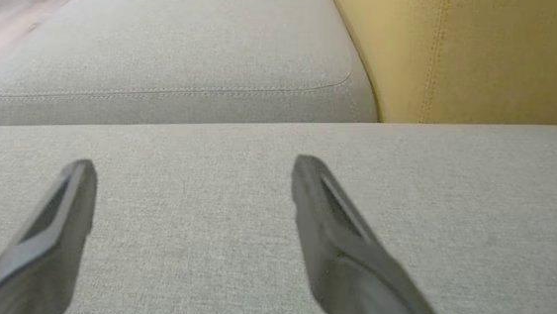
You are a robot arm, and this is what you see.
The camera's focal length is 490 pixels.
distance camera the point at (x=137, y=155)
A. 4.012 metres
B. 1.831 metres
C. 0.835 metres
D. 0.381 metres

D

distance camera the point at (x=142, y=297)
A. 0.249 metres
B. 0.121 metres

A

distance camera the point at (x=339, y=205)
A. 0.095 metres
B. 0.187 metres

A

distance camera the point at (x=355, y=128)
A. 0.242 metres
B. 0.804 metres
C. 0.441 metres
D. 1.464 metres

C

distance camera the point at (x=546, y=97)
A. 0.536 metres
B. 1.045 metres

A

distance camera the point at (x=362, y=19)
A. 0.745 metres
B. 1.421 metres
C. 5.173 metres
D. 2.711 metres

A

